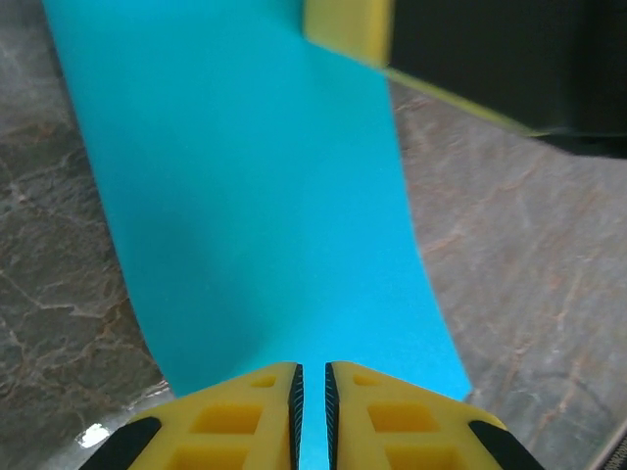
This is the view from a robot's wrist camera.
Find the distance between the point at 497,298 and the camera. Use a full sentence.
The z-distance from the camera to the point at 497,298 is 0.181m.
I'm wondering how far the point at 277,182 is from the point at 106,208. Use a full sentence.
Measured point to point, the point at 106,208 and the point at 277,182 are 0.043m apart.
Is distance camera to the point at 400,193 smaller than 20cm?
yes
